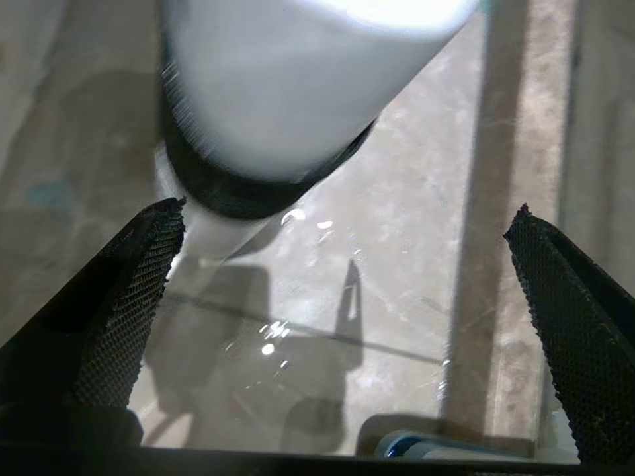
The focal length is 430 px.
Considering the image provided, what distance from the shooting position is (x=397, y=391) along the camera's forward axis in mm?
295

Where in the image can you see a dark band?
(238, 193)

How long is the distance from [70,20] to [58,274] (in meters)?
0.167

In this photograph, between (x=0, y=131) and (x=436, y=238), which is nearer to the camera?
(x=0, y=131)

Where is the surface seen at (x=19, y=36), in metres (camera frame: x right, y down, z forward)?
(-0.171, -0.116, 0.237)

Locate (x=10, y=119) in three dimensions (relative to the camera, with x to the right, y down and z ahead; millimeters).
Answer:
(-179, -69, 242)

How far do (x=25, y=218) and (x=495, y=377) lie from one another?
0.993 ft

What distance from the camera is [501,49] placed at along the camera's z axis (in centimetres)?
35.3

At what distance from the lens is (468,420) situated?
28.3 cm

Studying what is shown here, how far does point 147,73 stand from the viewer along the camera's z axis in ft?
0.925

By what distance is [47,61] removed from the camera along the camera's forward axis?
0.262 meters

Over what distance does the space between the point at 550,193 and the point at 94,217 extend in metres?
0.307

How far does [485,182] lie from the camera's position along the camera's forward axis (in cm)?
32.6

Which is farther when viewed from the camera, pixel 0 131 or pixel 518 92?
pixel 518 92

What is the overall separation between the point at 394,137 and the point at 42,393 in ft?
1.011

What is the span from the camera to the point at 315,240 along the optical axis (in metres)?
0.298

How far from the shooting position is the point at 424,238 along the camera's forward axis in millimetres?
325

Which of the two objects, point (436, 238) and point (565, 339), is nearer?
point (565, 339)
